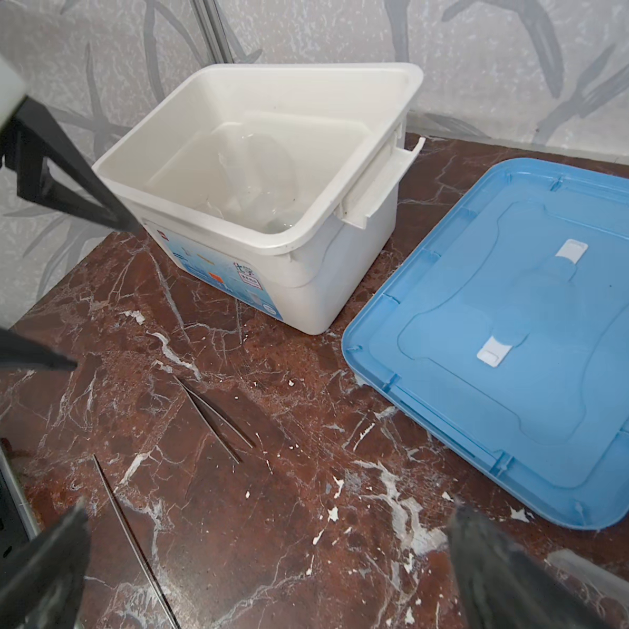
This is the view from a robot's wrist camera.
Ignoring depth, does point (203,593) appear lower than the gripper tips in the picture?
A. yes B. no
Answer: A.
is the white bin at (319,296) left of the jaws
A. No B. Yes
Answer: A.
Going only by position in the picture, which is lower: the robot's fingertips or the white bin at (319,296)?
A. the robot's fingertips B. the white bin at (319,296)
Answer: A.
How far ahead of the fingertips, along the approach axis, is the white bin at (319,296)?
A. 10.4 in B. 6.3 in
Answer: A.
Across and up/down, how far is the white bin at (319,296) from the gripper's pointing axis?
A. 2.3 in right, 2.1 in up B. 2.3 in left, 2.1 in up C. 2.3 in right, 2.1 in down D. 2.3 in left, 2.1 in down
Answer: C.
